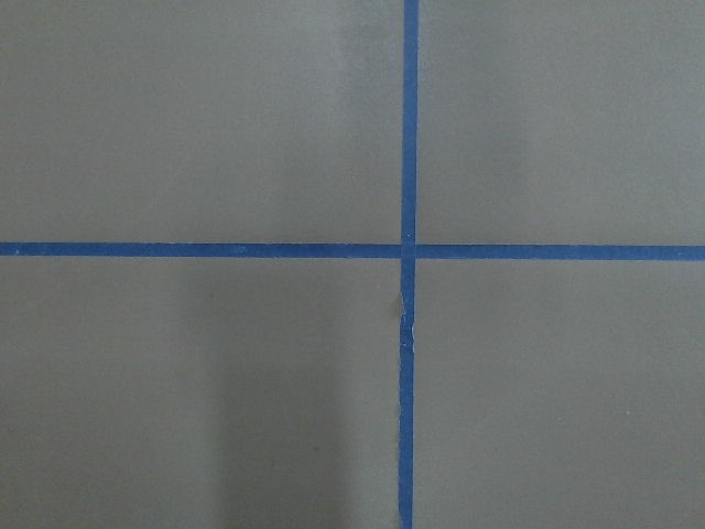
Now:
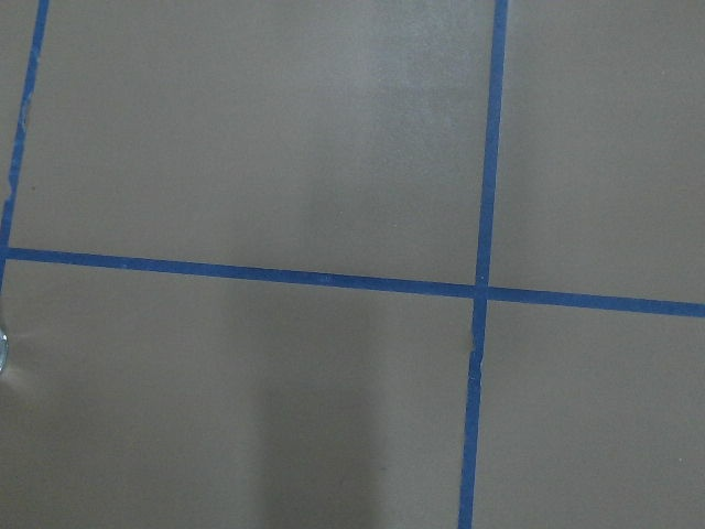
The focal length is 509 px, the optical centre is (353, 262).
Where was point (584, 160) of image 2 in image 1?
[512, 97]
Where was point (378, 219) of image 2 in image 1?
[292, 179]
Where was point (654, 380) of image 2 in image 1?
[597, 331]
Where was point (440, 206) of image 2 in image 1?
[358, 160]
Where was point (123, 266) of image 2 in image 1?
[15, 252]
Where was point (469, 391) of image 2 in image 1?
[402, 359]
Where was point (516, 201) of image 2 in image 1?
[440, 148]
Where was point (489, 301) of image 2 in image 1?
[418, 260]
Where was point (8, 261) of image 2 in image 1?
out of view
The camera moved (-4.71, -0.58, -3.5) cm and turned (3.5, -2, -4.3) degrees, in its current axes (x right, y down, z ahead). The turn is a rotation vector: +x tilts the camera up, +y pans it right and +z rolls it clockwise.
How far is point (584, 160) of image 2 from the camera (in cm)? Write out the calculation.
In image 1: (512, 97)
Lens distortion: small
Without the rotation = (512, 97) rotated by (-3.5, 2, 4.3) degrees = (540, 142)
Shift in x = 540 - 584 = -44 px
Pixels from centre = 540 - 353 = 187 px
Depth = (focal length * move right - pixels from centre * move ahead) / shift = (509 * (-4.71) - 187 * (-3.5)) / (-44) = (-2397.39 - (-654.5)) / (-44) = -1742.89 / (-44) = 39.6 cm
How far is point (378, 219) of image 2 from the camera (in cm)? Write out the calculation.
In image 1: (292, 179)
Lens distortion: small
Without the rotation = (292, 179) rotated by (-3.5, 2, 4.3) degrees = (316, 207)
Shift in x = 316 - 378 = -62 px
Pixels from centre = 316 - 353 = -37 px
Depth = (focal length * move right - pixels from centre * move ahead) / shift = (509 * (-4.71) - (-37) * (-3.5)) / (-62) = (-2397.39 - 129.5) / (-62) = -2526.89 / (-62) = 40.8 cm
